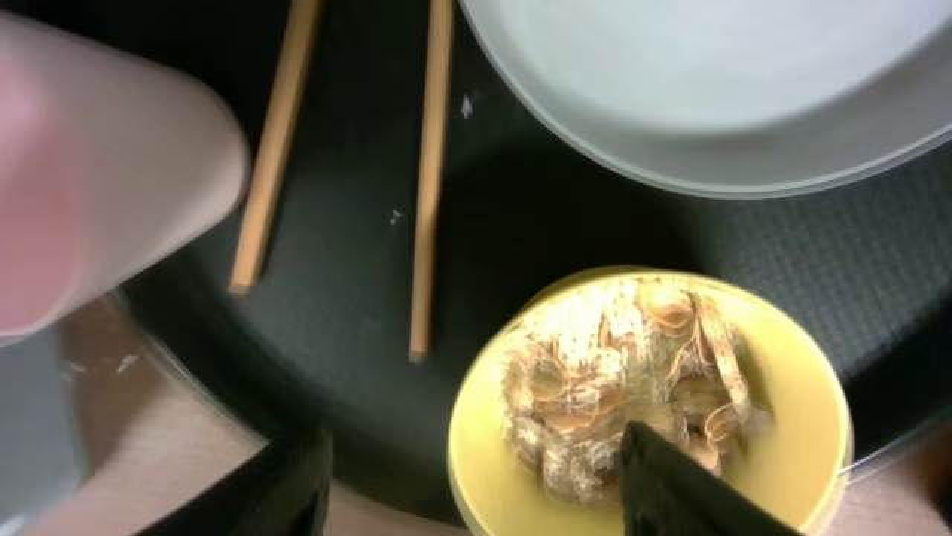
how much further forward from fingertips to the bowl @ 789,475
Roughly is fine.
4 centimeters

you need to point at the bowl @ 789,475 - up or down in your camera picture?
down

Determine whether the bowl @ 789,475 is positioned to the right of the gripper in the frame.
yep

